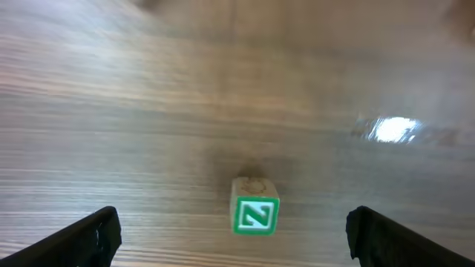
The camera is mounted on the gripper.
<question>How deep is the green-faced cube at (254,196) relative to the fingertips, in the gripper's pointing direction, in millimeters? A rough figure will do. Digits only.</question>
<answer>55</answer>
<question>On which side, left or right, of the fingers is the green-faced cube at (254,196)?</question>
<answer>right</answer>
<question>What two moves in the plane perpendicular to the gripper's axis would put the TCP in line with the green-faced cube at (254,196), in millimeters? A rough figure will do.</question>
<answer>right: 12, then down: 36</answer>
